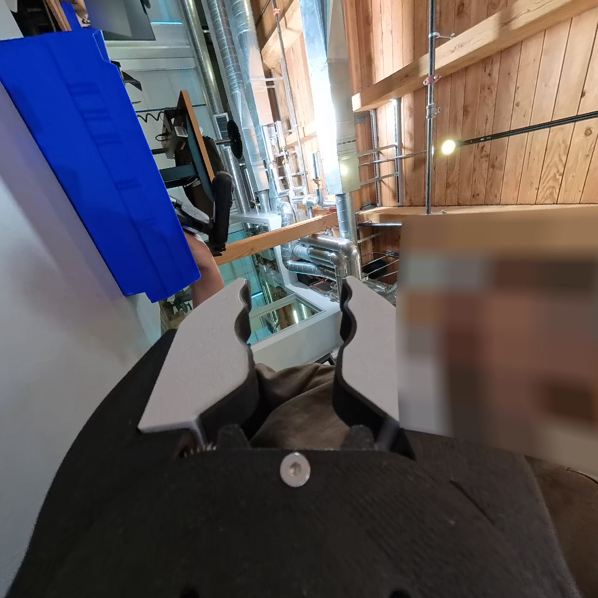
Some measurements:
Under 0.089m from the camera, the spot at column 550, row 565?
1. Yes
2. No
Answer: 1
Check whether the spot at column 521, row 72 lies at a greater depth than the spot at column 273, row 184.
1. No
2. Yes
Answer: 1
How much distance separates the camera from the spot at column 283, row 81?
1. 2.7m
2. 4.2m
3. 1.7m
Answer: 2
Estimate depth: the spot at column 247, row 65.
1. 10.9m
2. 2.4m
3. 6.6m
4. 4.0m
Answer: 4
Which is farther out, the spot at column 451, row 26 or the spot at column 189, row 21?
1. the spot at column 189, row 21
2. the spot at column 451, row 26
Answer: 1
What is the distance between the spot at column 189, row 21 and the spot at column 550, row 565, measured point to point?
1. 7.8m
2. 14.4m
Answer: 1
